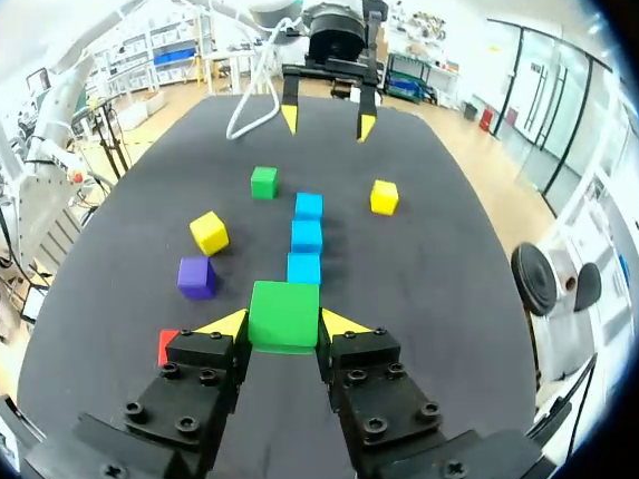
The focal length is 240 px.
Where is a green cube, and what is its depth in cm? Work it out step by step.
Pixel: (283, 315)
Endpoints: (247, 315), (318, 319)
Span in the image = √((318 - 247)² + (319 - 315)²) = 71 px
Actual span ≈ 2.9 cm
Distance from the camera = focal length × actual span / span in the image = 240 × 2.9 / 71 = 9.8 cm
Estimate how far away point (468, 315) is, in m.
0.202
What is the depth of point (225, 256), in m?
0.254
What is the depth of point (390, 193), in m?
0.292
